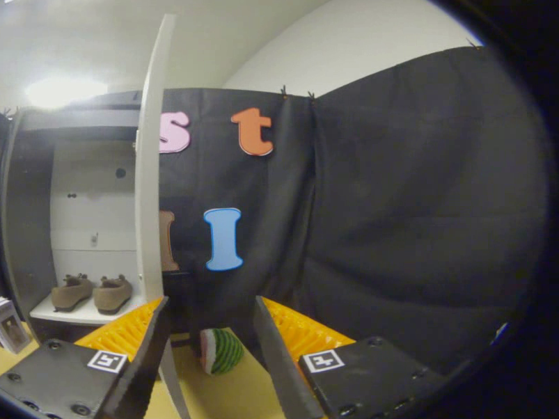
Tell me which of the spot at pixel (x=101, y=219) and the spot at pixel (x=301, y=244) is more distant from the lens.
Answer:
The spot at pixel (x=301, y=244) lies farther out.
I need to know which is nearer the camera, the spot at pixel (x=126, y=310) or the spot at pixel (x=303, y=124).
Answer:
The spot at pixel (x=126, y=310) is nearer.
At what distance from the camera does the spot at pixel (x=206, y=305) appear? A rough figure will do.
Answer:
I'd say 0.97 metres.
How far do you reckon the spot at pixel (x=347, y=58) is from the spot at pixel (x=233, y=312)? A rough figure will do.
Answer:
Around 1.64 metres, point to point.
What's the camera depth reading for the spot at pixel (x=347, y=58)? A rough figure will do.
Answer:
It's about 0.95 metres away.
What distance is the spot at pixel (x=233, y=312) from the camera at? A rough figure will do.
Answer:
The depth is 1.01 metres.
